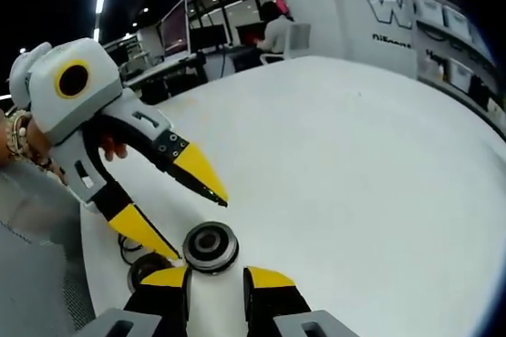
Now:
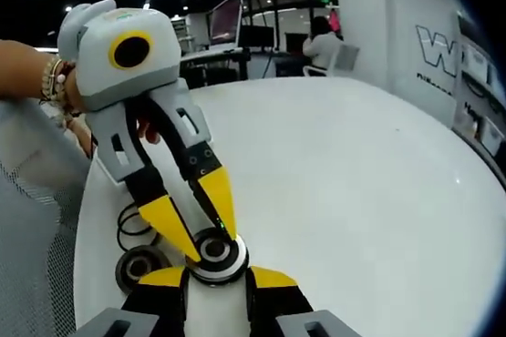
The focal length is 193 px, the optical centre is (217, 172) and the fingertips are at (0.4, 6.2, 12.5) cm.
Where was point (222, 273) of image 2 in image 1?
[219, 260]
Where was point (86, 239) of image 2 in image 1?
[93, 265]
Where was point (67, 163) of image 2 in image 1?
[56, 202]
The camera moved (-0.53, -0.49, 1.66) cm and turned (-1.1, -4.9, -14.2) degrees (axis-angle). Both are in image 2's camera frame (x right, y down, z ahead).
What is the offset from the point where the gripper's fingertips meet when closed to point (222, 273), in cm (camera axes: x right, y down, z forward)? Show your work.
Same point in image 1: (219, 260)
Lens distortion: too large to triangulate
Depth ≈ 11.0 cm
Right of the camera ≈ 0.3 cm
Down from the camera ≈ 6.4 cm
Offset = (right, down, depth) - fingertips = (0.3, 6.4, 11.0) - (0.4, 6.2, 12.5) = (-0.1, 0.2, -1.5) cm
Between the fingers? yes
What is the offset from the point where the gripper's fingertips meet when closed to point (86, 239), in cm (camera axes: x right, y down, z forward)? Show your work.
Same point in image 1: (93, 265)
Lens distortion: too large to triangulate
Depth ≈ 15.2 cm
Right of the camera ≈ -13.2 cm
Down from the camera ≈ 6.7 cm
Offset = (right, down, depth) - fingertips = (-13.2, 6.7, 15.2) - (0.4, 6.2, 12.5) = (-13.6, 0.5, 2.7) cm
Between the fingers? no
